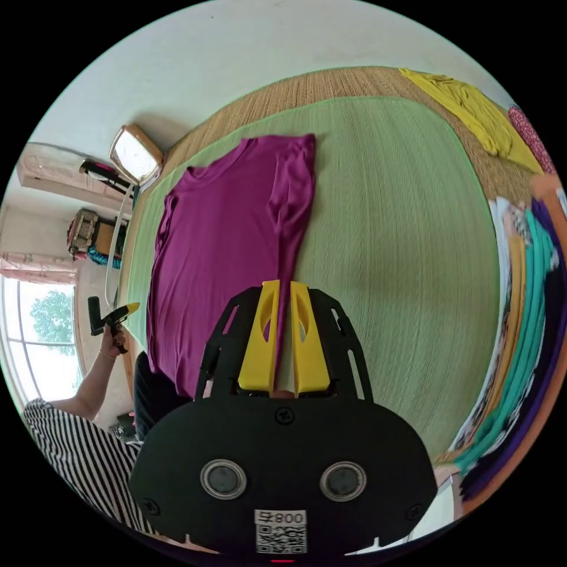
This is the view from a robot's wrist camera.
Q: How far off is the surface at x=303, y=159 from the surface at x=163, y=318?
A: about 51.8 centimeters
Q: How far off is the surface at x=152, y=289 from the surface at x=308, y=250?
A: about 50.5 centimeters
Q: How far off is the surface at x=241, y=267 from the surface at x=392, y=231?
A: about 24.7 centimeters
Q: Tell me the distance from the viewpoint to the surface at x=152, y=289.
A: about 43.2 centimeters
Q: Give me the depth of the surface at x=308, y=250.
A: about 23.8 centimeters
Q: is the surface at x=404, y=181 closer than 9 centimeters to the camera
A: no
